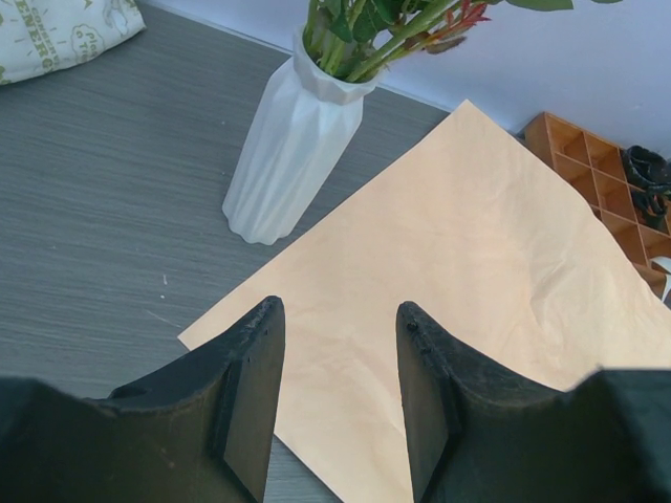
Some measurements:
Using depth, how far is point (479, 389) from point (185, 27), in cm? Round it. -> 64
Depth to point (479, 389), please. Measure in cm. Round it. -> 7
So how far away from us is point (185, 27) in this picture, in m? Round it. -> 0.59
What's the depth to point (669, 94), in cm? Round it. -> 72
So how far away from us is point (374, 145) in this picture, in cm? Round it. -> 64
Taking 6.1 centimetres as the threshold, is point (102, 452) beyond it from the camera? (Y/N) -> N
